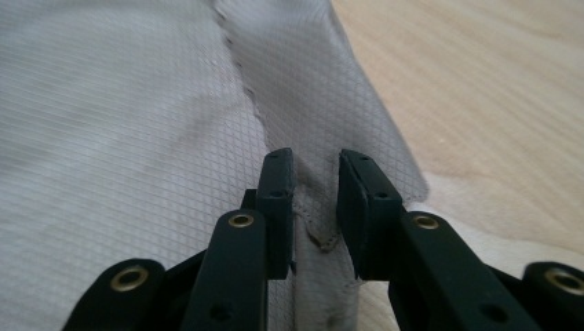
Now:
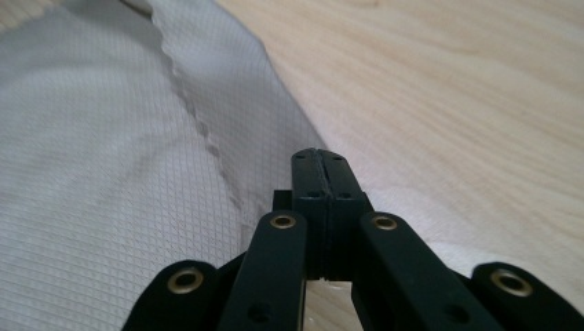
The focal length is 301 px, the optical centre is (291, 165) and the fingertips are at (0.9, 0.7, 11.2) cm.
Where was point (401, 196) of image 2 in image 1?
[485, 188]
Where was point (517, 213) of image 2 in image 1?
out of view
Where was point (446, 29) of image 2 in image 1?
[526, 9]
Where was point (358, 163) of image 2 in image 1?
[437, 147]
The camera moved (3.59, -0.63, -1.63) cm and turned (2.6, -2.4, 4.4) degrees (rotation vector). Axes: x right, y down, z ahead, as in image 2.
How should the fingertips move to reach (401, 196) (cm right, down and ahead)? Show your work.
In image 1: (485, 188)
Lens distortion: small
Without the rotation = (485, 188) rotated by (-2.6, 2.4, -4.4) degrees = (506, 187)
Shift in x = 506 - 401 = 105 px
Pixels from centre = 506 - 291 = 215 px
Depth = (focal length × move right - pixels from centre × move ahead) / shift = (301 × 3.59 - 215 × (-1.63)) / 105 = (1080.59 - (-350.45)) / 105 = 1431.04 / 105 = 13.6 cm
Right of the camera = (x - centre x) × depth / focal length = (401 - 291) × 13.6 / 301 = 5.0 cm
Down from the camera = (y - centre y) × depth / focal length = (196 - 165) × 13.6 / 301 = 1.4 cm
Offset = (right, down, depth) - fingertips = (5.0, 1.4, 13.6) - (0.9, 0.7, 11.2) = (4.1, 0.7, 2.4) cm
If I closed now, would that point be between the fingertips? no
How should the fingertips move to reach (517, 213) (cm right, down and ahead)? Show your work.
In image 1: out of view, so can't triangulate
Depth ≈ 13.4 cm
Right of the camera ≈ 10.2 cm
Down from the camera ≈ 2.2 cm
Offset = (right, down, depth) - fingertips = (10.2, 2.2, 13.4) - (0.9, 0.7, 11.2) = (9.3, 1.5, 2.2) cm
If I closed now, would that point be between the fingertips? no
